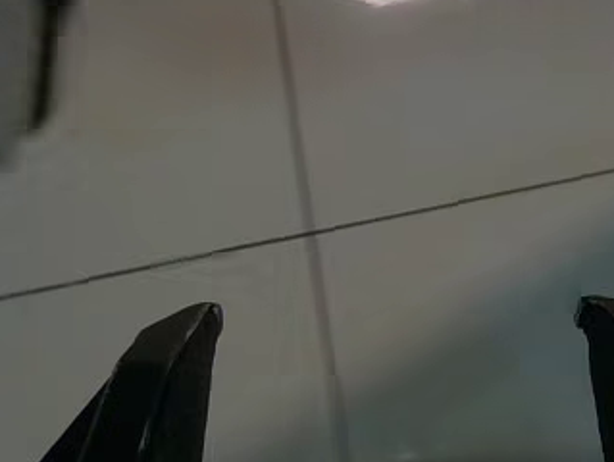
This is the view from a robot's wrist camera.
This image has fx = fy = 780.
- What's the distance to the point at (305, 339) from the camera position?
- 78.6 cm
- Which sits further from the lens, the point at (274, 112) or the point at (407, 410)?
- The point at (407, 410)
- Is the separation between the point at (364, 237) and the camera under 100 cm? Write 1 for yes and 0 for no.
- 1
